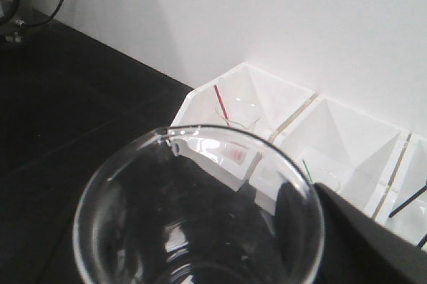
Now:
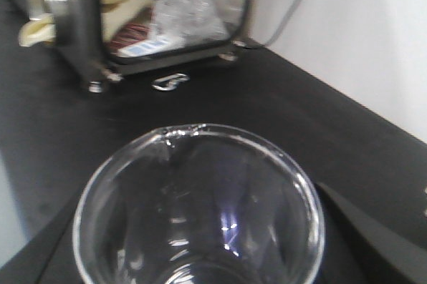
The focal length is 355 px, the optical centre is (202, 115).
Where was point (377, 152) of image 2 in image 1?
[154, 108]
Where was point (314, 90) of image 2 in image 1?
[107, 60]
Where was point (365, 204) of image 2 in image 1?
hidden
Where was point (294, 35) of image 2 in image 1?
[85, 8]
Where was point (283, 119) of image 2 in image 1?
[63, 93]
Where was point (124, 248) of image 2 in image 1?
on the gripper
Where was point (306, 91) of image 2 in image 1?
[98, 62]
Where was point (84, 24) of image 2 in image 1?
out of view
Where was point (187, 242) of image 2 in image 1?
moved
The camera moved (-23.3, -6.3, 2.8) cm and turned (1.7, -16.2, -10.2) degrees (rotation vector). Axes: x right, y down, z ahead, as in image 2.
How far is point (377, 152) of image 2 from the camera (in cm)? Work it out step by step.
Match in image 1: (154, 108)
Lens distortion: small
Corrected for the turn = (154, 108) rotated by (-1.7, 16.2, 10.2) degrees = (256, 119)
Shift in x = 256 − 377 = -121 px
Pixels from centre = 256 − 202 = 54 px
Depth = (focal length × move right − pixels from centre × move ahead) / shift = (355 × (-23.3) − 54 × 2.8) / (-121) = (-8271.5 − 151.2) / (-121) = -8422.7 / (-121) = 69.6 cm
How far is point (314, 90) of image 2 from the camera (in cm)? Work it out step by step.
Match in image 1: (107, 60)
Lens distortion: small
Corrected for the turn = (107, 60) rotated by (-1.7, 16.2, 10.2) degrees = (219, 66)
Shift in x = 219 − 314 = -95 px
Pixels from centre = 219 − 202 = 17 px
Depth = (focal length × move right − pixels from centre × move ahead) / shift = (355 × (-23.3) − 17 × 2.8) / (-95) = (-8271.5 − 47.6) / (-95) = -8319.1 / (-95) = 87.6 cm
